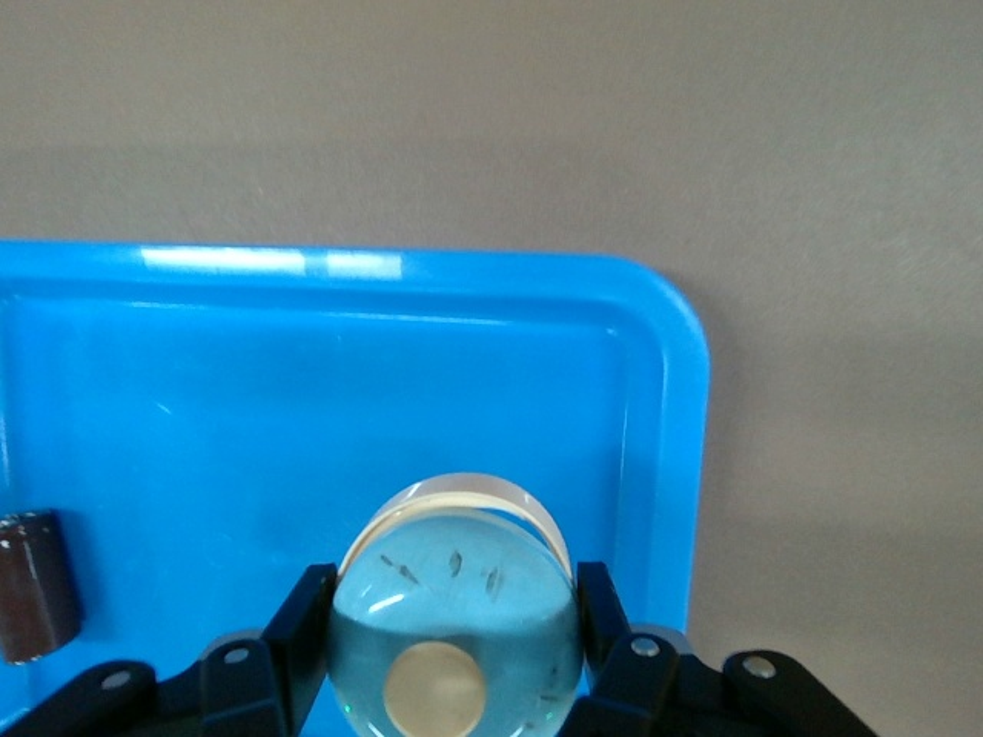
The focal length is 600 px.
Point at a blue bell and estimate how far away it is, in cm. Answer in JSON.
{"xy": [456, 614], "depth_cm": 11.9}
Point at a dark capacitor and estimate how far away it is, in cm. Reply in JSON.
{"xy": [29, 584], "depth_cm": 26.5}
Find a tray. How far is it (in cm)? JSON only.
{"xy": [232, 384], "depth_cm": 25.2}
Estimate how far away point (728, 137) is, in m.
0.20
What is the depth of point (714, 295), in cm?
20.8
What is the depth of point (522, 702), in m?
0.12
